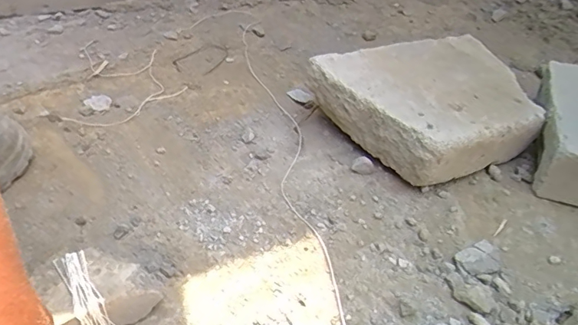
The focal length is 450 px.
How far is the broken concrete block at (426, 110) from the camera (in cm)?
58.3
